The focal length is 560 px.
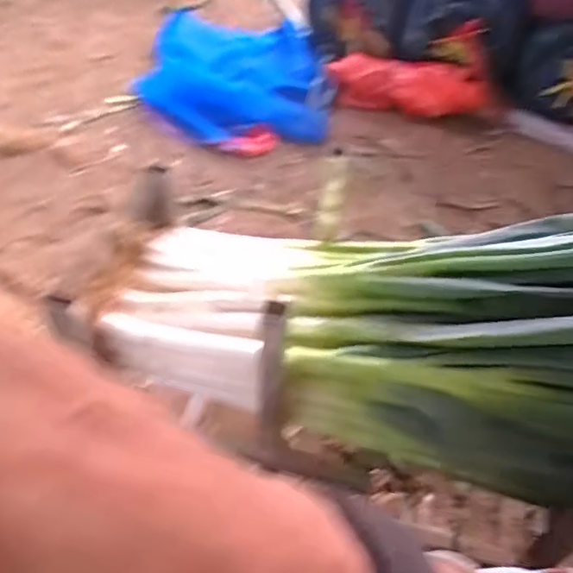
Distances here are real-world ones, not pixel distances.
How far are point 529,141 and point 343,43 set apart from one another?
56.9cm

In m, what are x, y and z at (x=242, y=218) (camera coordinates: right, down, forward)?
(-0.092, -0.142, 1.182)

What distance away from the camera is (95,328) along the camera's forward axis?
0.655m

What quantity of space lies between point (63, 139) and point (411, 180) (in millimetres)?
812

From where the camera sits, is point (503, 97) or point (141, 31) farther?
point (141, 31)

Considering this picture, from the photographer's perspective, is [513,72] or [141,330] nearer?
[141,330]

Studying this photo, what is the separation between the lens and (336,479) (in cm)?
65.9

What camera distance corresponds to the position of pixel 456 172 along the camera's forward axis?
129.5cm

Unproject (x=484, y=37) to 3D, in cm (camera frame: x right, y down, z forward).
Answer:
(48.8, -61.3, 138.5)

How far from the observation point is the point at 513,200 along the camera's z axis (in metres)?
1.195

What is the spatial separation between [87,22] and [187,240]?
1.265 metres

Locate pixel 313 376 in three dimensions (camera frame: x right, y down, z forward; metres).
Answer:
(0.029, 0.095, 0.595)

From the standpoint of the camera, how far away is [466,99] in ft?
4.494

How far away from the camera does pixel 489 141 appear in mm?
1365

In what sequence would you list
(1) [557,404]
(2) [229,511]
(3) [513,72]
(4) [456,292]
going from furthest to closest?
(3) [513,72] → (4) [456,292] → (1) [557,404] → (2) [229,511]

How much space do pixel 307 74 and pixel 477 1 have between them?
0.447 metres

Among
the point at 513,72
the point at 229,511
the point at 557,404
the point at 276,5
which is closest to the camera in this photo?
the point at 229,511

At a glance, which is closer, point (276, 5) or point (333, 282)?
point (333, 282)

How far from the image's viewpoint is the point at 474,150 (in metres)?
1.348

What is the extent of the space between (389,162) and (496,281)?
78.7 centimetres

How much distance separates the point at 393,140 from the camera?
4.522ft

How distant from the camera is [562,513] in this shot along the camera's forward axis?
1.945 ft

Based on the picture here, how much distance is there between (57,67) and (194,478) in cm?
167.0
